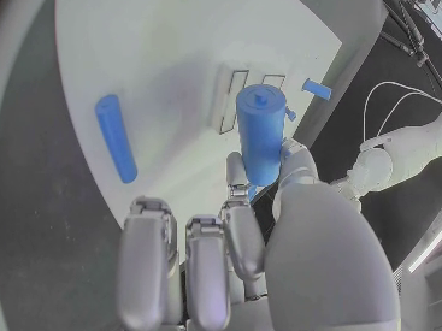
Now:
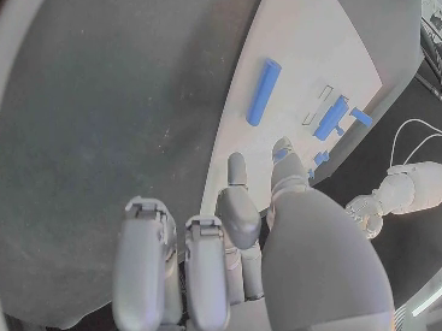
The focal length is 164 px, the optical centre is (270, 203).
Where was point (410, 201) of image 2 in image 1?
[388, 176]
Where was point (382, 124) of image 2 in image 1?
[350, 93]
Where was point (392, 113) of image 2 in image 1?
[359, 80]
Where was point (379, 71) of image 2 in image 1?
[332, 37]
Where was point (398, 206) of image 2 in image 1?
[375, 184]
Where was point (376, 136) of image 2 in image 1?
[345, 108]
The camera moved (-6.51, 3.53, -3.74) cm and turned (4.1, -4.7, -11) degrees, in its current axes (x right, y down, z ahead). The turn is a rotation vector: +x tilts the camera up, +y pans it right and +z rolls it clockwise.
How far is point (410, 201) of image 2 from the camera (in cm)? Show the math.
Same point in image 1: (388, 176)
Lens distortion: too large to triangulate
Estimated depth ≈ 34.2 cm
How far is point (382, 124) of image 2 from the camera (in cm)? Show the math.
Same point in image 1: (350, 93)
Lens distortion: too large to triangulate
Estimated depth ≈ 58.7 cm
